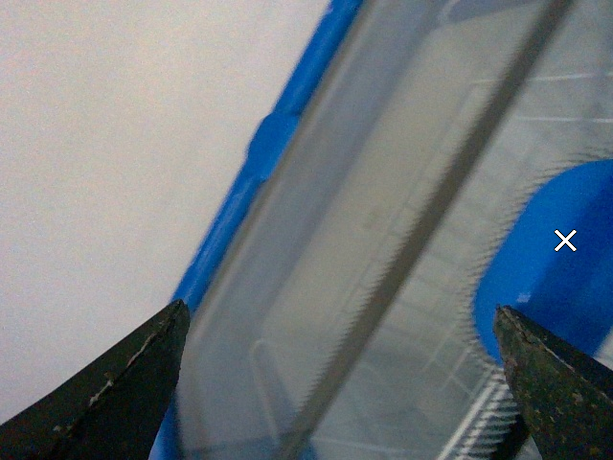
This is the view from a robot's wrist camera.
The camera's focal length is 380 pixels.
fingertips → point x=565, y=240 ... 6.1cm
